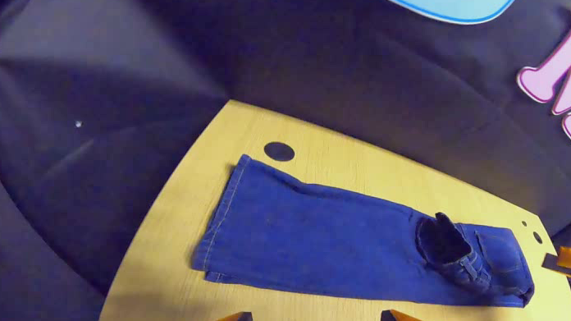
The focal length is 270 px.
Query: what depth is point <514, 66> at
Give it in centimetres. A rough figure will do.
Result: It's roughly 21 cm from the lens.
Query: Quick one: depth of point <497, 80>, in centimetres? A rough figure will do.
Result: That's 24 cm.
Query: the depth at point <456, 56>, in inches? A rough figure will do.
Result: Point <456, 56> sits about 9 in away.
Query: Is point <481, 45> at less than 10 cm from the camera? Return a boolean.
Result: False
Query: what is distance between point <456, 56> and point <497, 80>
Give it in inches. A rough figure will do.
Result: About 3 in.
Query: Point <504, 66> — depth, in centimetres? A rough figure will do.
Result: Its depth is about 22 cm.
